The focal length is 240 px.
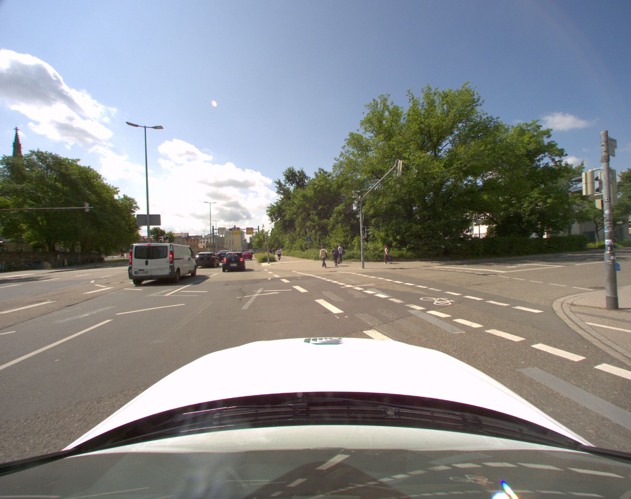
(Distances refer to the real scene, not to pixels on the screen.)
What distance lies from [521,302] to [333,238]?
21046 millimetres

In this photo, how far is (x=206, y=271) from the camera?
19.2m

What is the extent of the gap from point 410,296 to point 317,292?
9.64 feet

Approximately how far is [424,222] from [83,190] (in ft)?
167

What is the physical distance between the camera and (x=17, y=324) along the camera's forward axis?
5.26 meters

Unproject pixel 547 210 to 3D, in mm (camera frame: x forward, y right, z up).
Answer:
(26022, 25061, 4038)

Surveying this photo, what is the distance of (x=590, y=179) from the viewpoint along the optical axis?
567 centimetres

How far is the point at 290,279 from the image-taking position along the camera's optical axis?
11659 millimetres

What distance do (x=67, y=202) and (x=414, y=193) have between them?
46.4 metres

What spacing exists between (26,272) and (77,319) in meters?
33.4

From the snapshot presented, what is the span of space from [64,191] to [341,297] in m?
46.5

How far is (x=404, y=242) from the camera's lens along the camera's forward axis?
23486mm

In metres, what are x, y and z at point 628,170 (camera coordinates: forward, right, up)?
(44.32, 58.01, 14.41)

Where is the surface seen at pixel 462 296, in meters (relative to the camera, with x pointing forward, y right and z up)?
(6.95, 4.19, -1.39)

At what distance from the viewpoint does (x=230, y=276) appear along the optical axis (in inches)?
579

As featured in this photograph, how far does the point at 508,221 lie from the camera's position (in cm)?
2826

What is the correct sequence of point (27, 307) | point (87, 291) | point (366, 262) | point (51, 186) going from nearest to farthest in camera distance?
point (27, 307), point (87, 291), point (366, 262), point (51, 186)

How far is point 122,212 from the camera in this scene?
46.6 m

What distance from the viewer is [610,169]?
5407 millimetres

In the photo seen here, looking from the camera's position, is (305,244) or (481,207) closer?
(481,207)

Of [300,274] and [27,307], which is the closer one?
[27,307]

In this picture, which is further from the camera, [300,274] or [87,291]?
[300,274]

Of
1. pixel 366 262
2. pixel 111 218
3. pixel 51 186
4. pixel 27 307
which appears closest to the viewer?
pixel 27 307
